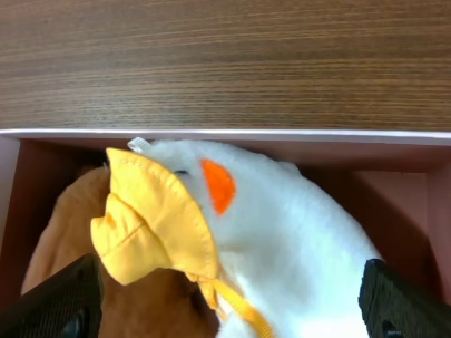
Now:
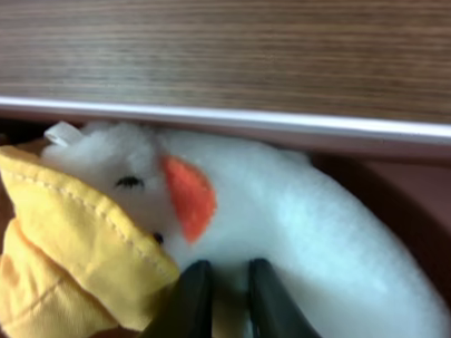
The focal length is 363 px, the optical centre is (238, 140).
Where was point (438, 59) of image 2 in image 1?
[379, 100]
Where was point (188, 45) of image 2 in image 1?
[209, 96]
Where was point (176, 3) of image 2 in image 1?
[199, 68]
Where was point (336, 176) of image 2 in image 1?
[316, 182]
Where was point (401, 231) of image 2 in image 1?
[363, 218]
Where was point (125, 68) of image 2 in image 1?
[163, 114]
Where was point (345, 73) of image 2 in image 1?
[319, 112]
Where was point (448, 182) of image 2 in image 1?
[392, 182]
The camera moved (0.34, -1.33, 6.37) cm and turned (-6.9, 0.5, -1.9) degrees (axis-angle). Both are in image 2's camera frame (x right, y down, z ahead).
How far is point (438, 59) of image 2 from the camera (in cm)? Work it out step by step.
In image 1: (379, 100)
Lens distortion: small
Corrected for the turn = (379, 100) rotated by (6.9, -0.5, 1.9) degrees = (380, 60)
Shift in x = 380 - 438 = -58 px
Pixels from centre = 380 - 238 = 142 px
Depth = (focal length · move right - pixels from centre · move ahead) / shift = (363 · 0.34 - 142 · 6.37) / (-58) = (123.42 - 904.54) / (-58) = -781.12 / (-58) = 13.5 cm
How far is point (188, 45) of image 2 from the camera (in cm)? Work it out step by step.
In image 1: (209, 96)
Lens distortion: small
Corrected for the turn = (209, 96) rotated by (6.9, -0.5, 1.9) degrees = (207, 50)
Shift in x = 207 - 188 = 19 px
Pixels from centre = 207 - 238 = -31 px
Depth = (focal length · move right - pixels from centre · move ahead) / shift = (363 · 0.34 - (-31) · 6.37) / 19 = (123.42 - (-197.47)) / 19 = 320.89 / 19 = 16.9 cm
